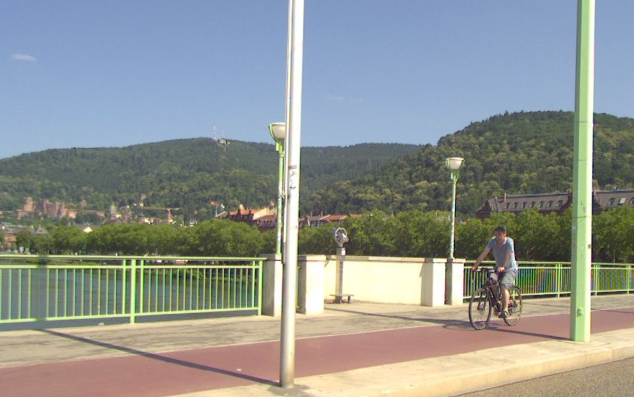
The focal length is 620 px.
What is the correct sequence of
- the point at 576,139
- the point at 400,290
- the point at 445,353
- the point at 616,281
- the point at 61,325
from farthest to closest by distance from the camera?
the point at 616,281 → the point at 400,290 → the point at 576,139 → the point at 61,325 → the point at 445,353

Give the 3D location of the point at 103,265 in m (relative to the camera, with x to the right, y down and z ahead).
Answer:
(-3.30, 1.00, 9.48)

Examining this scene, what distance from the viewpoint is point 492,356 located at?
26.0ft

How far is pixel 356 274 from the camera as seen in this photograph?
48.0 ft

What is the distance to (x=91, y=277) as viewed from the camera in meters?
9.36

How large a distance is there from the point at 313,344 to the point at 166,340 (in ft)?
6.50

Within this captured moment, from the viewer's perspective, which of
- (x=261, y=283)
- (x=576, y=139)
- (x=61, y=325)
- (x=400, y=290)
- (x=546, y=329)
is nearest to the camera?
(x=61, y=325)

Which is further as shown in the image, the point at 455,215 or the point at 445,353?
the point at 455,215

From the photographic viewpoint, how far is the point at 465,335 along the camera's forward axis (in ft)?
30.9

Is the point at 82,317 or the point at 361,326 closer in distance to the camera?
the point at 82,317

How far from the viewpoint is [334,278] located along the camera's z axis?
14667 millimetres

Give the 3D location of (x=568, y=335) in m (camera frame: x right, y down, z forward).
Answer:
(4.16, 2.17, 10.07)

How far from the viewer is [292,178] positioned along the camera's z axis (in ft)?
19.8

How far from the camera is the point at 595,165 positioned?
33.0ft

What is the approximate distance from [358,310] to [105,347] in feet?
20.1

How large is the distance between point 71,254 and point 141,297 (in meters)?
1.32

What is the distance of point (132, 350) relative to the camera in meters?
7.35

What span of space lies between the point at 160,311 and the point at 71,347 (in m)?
2.68

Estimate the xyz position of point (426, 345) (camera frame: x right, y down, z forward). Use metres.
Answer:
(1.56, 2.00, 8.65)

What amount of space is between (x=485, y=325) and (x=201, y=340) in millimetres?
5093

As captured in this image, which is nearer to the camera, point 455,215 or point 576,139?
point 576,139

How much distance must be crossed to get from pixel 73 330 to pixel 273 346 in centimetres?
307

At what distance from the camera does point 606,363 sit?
8706 mm
